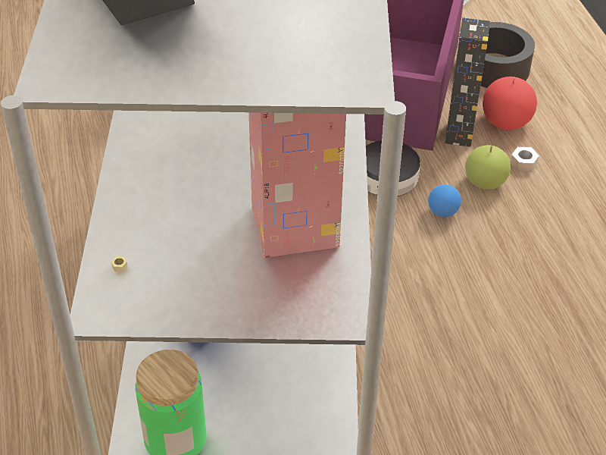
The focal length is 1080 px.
Looking at this photo, what's the depth of the box @ (466, 81)?
A: 78.7 centimeters
B: 264.0 centimeters
C: 144.2 centimeters
D: 483.6 centimeters

C

Looking at this photo, what's the depth of the ball @ (445, 200)?
A: 77.6 centimeters
B: 139.0 centimeters
C: 445.7 centimeters
D: 248.9 centimeters

B

Looking at this photo, what's the depth of the jar @ (170, 403)?
A: 106.7 centimeters
B: 59.3 centimeters
C: 33.0 centimeters

A

Looking at this photo, what's the depth of the surface at (432, 142)?
A: 98.9 centimeters
B: 347.3 centimeters
C: 228.5 centimeters
D: 150.3 centimeters

D

Looking at this photo, what's the depth of the nut @ (524, 159)?
A: 147.7 centimeters
B: 558.4 centimeters
C: 287.2 centimeters
D: 75.9 centimeters

A

